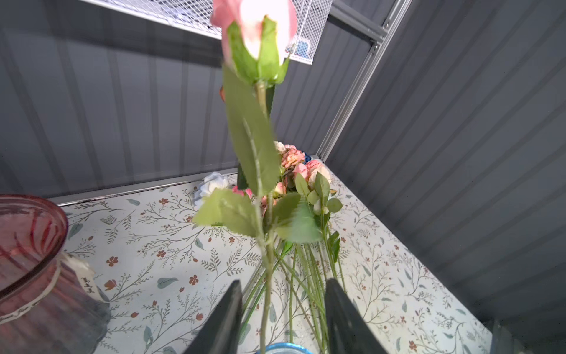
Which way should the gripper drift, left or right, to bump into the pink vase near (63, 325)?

left

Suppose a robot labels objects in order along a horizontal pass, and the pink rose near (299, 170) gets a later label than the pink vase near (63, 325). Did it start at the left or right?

left

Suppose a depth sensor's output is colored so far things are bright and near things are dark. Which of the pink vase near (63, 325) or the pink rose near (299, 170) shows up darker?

the pink vase

